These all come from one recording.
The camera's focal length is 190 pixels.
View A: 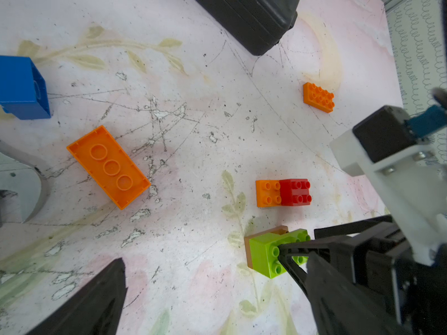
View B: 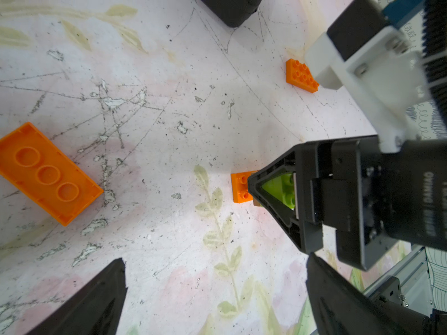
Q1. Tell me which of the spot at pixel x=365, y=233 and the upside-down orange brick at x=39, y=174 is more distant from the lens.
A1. the upside-down orange brick at x=39, y=174

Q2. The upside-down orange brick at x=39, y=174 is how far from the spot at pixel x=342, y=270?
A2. 41.1 cm

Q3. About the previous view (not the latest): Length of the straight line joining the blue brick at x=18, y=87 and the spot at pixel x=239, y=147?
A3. 20.0 cm

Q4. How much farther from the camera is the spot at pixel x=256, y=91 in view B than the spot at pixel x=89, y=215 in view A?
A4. 9.5 cm

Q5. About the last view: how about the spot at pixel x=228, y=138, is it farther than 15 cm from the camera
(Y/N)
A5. Y

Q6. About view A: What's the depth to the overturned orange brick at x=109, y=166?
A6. 15.7 cm

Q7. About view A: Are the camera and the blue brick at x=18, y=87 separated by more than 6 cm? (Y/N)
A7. Y

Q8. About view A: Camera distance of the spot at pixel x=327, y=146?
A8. 32.9 cm

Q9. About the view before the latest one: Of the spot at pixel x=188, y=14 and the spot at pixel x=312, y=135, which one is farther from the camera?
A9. the spot at pixel x=312, y=135

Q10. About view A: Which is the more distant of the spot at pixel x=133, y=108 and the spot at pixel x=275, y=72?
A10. the spot at pixel x=275, y=72

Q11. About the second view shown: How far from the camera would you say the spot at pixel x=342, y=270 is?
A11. 32.5 cm

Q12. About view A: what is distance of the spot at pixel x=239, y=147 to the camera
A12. 24.0 cm

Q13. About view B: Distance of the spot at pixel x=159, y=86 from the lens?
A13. 18.1 cm

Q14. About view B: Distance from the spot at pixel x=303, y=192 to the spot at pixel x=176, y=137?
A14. 12.6 cm

